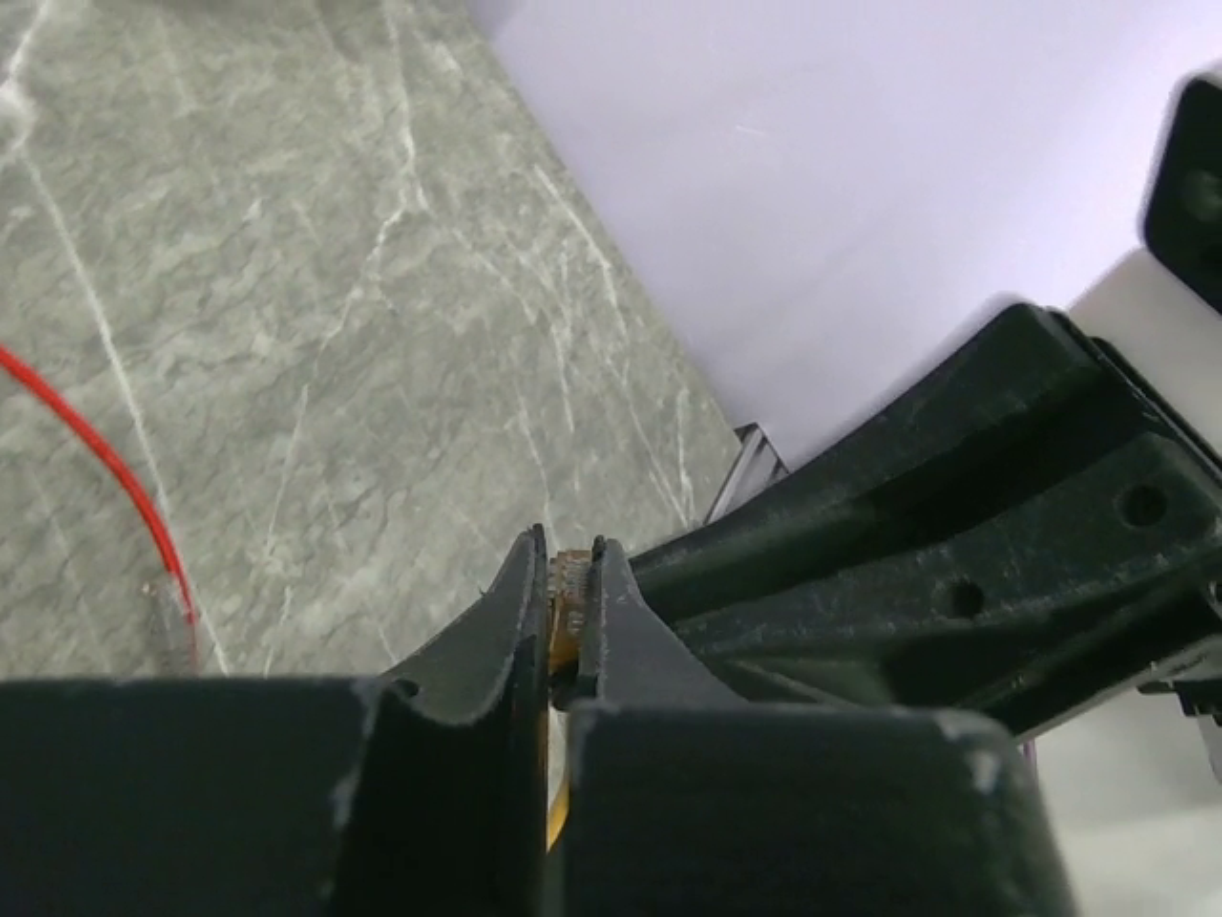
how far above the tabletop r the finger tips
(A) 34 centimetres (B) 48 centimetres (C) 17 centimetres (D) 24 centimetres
D

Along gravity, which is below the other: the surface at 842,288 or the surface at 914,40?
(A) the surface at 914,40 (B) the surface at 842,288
B

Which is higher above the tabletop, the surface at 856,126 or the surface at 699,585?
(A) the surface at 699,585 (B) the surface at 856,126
A

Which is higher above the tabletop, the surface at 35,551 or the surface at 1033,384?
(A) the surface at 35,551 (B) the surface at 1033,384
B

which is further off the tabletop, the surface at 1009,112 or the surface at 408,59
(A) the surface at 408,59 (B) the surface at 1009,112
B

